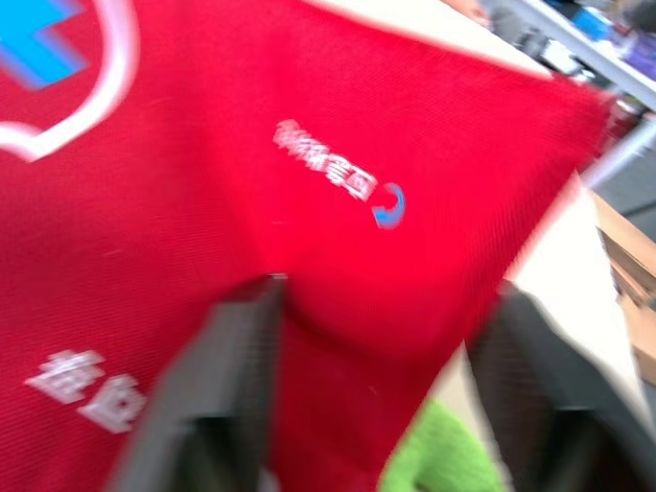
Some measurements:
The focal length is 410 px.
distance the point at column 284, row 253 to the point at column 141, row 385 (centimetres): 3.9
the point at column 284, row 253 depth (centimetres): 9.3
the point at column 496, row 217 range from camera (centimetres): 7.0
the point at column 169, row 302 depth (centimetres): 8.5
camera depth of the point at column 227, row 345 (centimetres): 6.7
